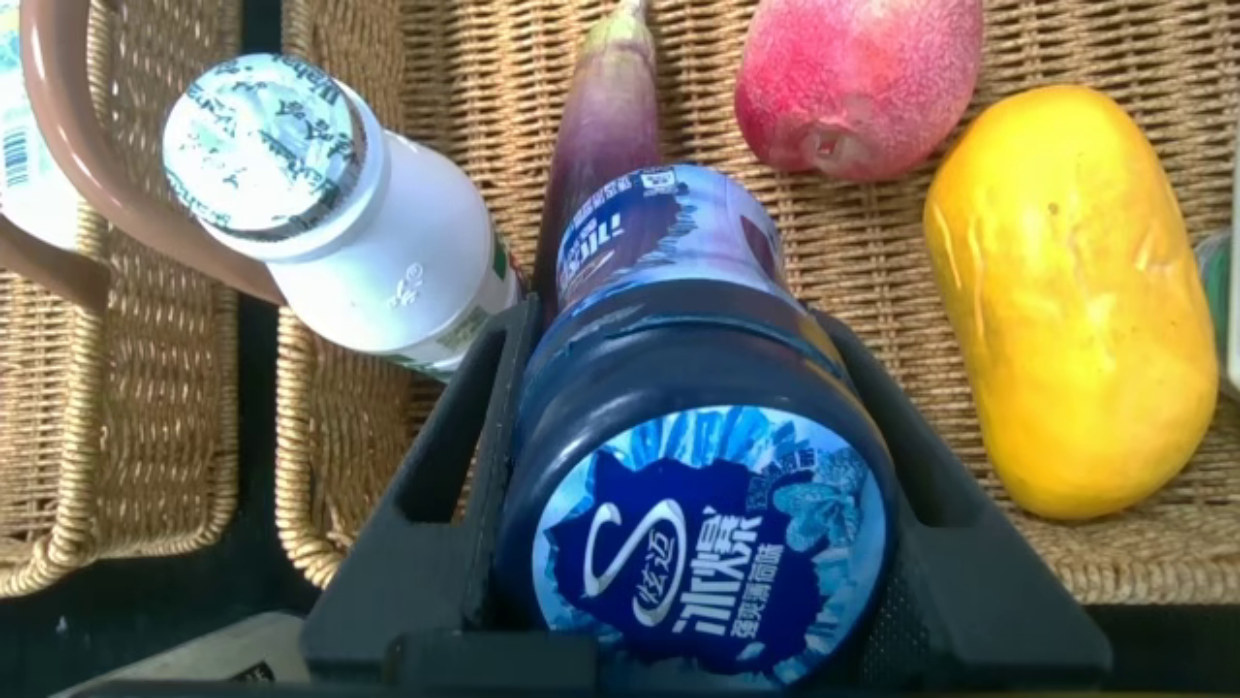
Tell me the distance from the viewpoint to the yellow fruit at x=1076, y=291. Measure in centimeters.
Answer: It's about 15.9 cm away.
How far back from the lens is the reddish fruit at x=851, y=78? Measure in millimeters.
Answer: Roughly 164 mm.
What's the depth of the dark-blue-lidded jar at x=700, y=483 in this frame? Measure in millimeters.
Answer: 69 mm from the camera.
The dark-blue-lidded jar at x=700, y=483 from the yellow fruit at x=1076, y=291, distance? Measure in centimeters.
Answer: 14.4 cm
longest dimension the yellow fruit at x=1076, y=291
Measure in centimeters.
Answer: It's about 11.5 cm long.
